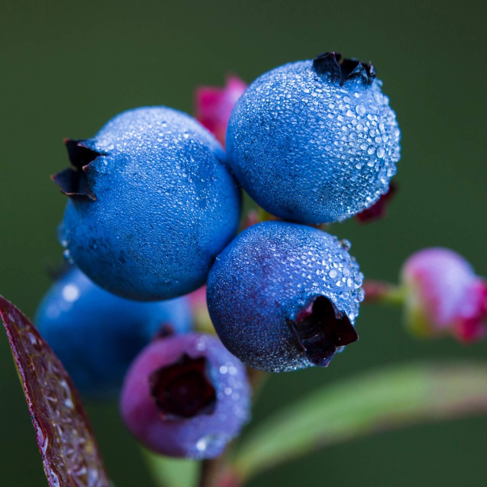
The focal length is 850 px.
The estimated depth of the blurred pink berry bud at (218,105) from the camera is 70 millimetres.
The estimated depth of the dewy blueberry at (148,204) from the camera is 50 millimetres.
The estimated depth of the dark red calyx opening at (322,331) from the camera is 48 millimetres.
The estimated depth of the purple-pink berry at (185,396) from the camera is 58 millimetres.
The estimated depth of the berry cluster from the camera is 51 millimetres.
